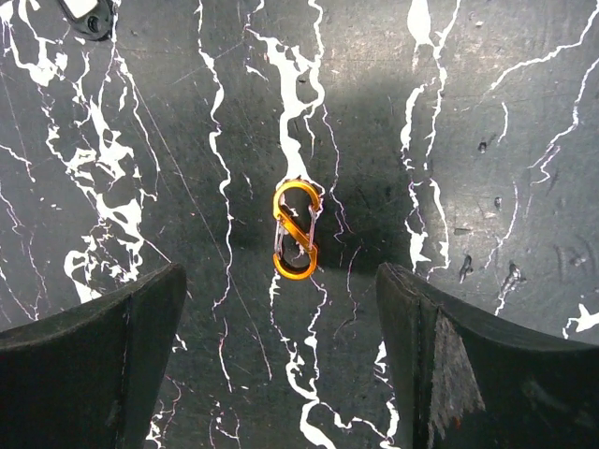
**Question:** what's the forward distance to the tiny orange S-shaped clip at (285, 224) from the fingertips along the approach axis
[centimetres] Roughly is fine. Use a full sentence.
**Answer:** Looking down the gripper's axis, the fingertips are behind the tiny orange S-shaped clip at (285, 224) by 3 centimetres.

